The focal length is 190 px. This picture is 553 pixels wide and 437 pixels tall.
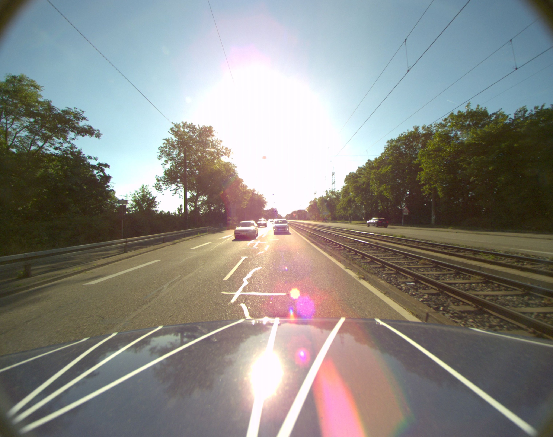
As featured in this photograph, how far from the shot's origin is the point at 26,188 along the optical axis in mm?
10979

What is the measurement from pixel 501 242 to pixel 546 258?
800 centimetres

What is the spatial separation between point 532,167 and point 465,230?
348 inches

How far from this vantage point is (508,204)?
1850 cm

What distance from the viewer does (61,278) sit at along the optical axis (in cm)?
561

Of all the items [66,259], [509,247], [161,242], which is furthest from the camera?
[161,242]

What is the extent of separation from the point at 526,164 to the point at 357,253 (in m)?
21.2

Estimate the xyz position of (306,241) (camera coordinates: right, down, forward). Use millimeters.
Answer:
(2099, 1480, 13919)

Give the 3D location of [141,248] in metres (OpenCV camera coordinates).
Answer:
(-7.91, 1.63, 11.27)

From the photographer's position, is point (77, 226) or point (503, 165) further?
point (503, 165)

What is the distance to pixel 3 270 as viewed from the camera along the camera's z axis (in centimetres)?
470

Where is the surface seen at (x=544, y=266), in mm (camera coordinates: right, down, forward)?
(8311, 1427, 6046)

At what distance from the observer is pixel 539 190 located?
663 inches

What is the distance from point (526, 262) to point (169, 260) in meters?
13.1

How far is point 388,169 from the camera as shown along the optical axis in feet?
118

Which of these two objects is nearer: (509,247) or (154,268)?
(154,268)

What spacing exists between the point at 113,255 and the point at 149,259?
2.04 metres

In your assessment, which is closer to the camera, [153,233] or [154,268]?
[154,268]

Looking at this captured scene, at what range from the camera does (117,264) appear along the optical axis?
7737mm

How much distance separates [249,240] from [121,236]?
8.71 metres

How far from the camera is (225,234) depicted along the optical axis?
2183 cm

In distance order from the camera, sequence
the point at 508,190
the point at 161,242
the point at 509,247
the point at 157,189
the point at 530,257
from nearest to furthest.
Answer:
1. the point at 530,257
2. the point at 509,247
3. the point at 161,242
4. the point at 508,190
5. the point at 157,189

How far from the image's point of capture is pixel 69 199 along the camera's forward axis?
14.1 m
